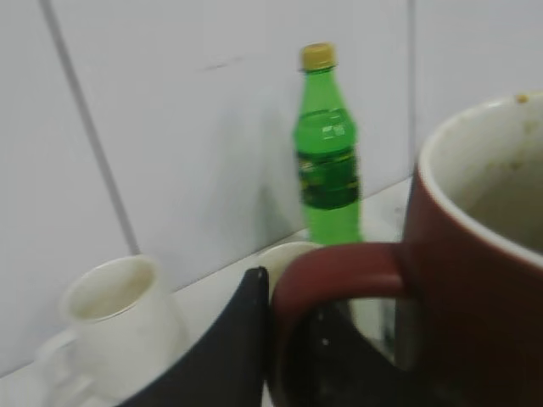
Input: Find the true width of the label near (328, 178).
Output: about 2 inches
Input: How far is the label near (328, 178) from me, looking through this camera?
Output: about 15 inches
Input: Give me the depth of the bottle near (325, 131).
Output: about 14 inches
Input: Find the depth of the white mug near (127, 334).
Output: about 13 inches
